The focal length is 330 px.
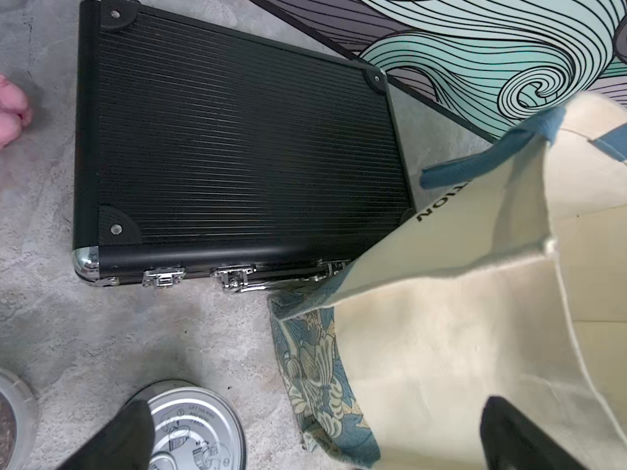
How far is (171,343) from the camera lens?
0.264 meters

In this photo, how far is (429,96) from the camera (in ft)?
1.788

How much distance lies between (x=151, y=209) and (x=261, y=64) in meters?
0.162

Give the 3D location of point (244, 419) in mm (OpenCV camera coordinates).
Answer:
(-56, 138, 274)

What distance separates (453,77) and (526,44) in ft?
0.325

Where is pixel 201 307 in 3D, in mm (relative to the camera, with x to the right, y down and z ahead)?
(-93, 56, 281)

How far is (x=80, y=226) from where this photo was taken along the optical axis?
0.667ft

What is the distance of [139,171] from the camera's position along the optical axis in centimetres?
22.6

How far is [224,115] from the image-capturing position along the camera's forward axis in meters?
0.268

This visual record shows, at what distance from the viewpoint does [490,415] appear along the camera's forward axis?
3.62 inches

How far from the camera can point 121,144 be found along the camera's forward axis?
0.738 feet

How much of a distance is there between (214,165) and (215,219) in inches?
1.58

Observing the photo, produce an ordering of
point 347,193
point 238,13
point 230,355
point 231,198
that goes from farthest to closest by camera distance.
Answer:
point 238,13 > point 347,193 > point 230,355 > point 231,198

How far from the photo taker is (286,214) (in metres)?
0.272

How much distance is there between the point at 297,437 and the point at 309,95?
28.8 cm

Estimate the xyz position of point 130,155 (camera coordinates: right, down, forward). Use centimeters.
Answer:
(-12.5, -5.1, 22.6)

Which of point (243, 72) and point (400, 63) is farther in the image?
point (400, 63)

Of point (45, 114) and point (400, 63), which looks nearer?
point (45, 114)

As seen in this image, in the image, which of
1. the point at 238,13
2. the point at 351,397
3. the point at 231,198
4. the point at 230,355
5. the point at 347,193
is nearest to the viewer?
the point at 351,397

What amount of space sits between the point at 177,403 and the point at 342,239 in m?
0.166

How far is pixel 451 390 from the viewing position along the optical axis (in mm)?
167

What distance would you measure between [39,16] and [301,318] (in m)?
0.327

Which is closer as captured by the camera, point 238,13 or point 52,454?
point 52,454
